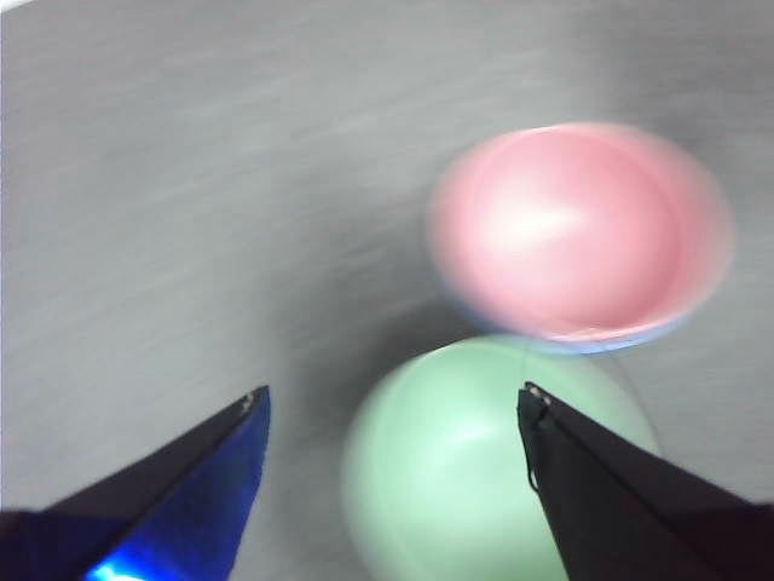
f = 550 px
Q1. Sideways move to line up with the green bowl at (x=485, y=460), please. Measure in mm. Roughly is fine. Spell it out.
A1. Fifty-five millimetres right

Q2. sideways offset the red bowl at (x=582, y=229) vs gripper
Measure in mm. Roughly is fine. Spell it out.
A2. One hundred thirty-two millimetres right

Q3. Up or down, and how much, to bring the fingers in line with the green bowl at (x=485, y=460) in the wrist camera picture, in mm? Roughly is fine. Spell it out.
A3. One hundred forty-five millimetres down

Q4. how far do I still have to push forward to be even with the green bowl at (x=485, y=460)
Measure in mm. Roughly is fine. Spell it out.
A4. One hundred sixty-seven millimetres

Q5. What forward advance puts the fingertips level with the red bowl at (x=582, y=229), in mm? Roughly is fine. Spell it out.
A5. Two hundred sixty-seven millimetres

